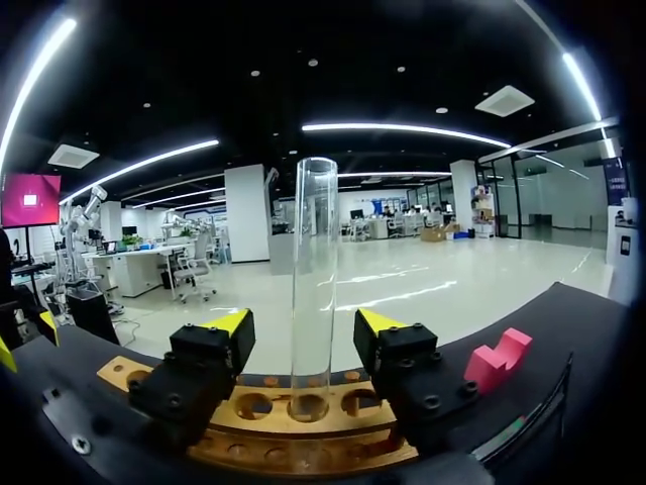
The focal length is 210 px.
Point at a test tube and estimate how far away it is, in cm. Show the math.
Location: (317, 186)
Edges: (293, 288), (334, 290)
Span in pixels = sqrt((334 - 293)**2 + (290 - 288)**2) = 41 px
Physical span ~ 1.8 cm
Depth = focal length * physical span / span in pixels = 210 * 1.8 / 41 = 9.2 cm
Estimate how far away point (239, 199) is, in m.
4.766
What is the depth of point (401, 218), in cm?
561.6
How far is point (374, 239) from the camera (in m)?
5.799
